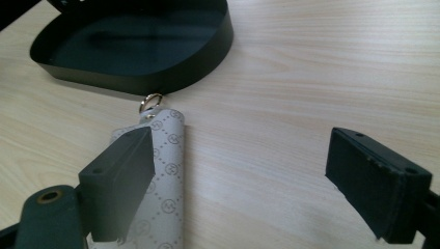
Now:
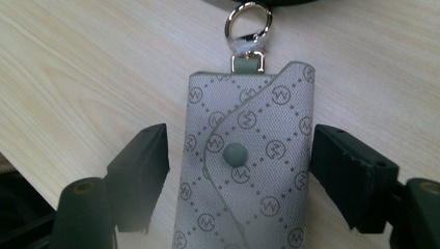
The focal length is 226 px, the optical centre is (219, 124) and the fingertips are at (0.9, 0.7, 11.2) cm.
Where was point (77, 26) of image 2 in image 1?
[49, 130]
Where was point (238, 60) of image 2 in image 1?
[142, 119]
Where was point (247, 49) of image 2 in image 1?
[147, 113]
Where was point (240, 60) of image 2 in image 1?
[143, 119]
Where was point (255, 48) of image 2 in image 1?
[152, 112]
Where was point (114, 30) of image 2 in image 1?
[73, 126]
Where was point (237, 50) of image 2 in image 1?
[142, 115]
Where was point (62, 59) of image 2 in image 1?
[33, 151]
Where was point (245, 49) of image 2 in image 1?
[146, 113]
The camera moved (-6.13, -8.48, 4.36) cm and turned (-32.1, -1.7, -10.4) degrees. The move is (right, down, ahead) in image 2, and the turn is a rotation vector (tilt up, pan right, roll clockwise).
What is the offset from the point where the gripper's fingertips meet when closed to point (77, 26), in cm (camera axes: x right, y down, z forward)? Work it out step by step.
Same point in image 1: (49, 130)
Lens distortion: small
Corrected for the turn = (49, 130) rotated by (32.1, 1.7, 10.4) degrees = (41, -47)
Disparity in y = -47 - 26 = -73 px
Pixels from centre = -47 - 124 = -171 px
Depth = (focal length * move down - pixels from centre * move ahead) / disparity = (226 * (-8.48) - (-171) * 4.36) / (-73) = (-1916.48 - (-745.56)) / (-73) = -1170.92 / (-73) = 16.0 cm
Right of the camera ~ -10.2 cm
Down from the camera ~ -7.0 cm
From the fingertips = (right, down, depth) - fingertips = (-10.2, -7.0, 16.0) - (0.9, 0.7, 11.2) = (-11.1, -7.7, 4.8) cm
Between the fingers? no
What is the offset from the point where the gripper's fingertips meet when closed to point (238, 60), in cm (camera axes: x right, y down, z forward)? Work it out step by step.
Same point in image 1: (142, 119)
Lens distortion: small
Corrected for the turn = (142, 119) rotated by (32.1, 1.7, 10.4) degrees = (150, -41)
Disparity in y = -41 - 60 = -101 px
Pixels from centre = -41 - 124 = -165 px
Depth = (focal length * move down - pixels from centre * move ahead) / disparity = (226 * (-8.48) - (-165) * 4.36) / (-101) = (-1916.48 - (-719.4)) / (-101) = -1197.08 / (-101) = 11.9 cm
Right of the camera = (x - centre x) * depth / focal length = (238 - 219) * 11.9 / 226 = 1.0 cm
Down from the camera = (y - centre y) * depth / focal length = (60 - 124) * 11.9 / 226 = -3.4 cm
From the fingertips = (right, down, depth) - fingertips = (1.0, -3.4, 11.9) - (0.9, 0.7, 11.2) = (0.1, -4.1, 0.7) cm
Between the fingers? no
